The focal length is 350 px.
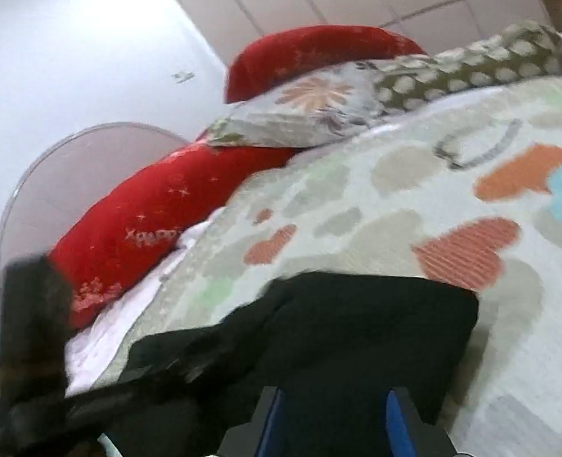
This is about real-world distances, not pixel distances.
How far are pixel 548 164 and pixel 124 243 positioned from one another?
917 millimetres

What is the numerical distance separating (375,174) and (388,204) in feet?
0.35

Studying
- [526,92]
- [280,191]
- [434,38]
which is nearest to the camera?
[526,92]

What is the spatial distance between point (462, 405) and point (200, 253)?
58.8 cm

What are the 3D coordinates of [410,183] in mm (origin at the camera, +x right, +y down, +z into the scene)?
(157, -60, 411)

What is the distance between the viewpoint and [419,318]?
0.593 feet

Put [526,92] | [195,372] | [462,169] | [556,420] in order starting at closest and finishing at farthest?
[556,420], [195,372], [462,169], [526,92]

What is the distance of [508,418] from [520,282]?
100 mm

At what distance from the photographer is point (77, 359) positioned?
764 millimetres

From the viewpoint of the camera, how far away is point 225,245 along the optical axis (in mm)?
643

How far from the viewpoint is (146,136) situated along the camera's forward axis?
1.90 m

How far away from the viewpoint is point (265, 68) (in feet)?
2.86

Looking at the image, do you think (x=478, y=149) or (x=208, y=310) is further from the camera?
(x=208, y=310)

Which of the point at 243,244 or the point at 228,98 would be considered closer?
the point at 243,244

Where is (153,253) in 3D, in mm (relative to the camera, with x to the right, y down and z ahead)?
(-350, 55, 908)

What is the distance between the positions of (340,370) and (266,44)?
35.21 inches

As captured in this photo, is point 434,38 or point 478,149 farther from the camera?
point 434,38

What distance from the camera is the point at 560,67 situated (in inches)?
17.71

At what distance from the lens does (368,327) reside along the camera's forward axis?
191 millimetres

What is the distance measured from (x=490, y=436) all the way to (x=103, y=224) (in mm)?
976

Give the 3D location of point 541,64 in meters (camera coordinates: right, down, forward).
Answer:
(0.447, -0.341, 0.457)

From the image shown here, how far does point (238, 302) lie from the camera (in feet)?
1.40

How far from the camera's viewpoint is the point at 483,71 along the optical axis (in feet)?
1.77
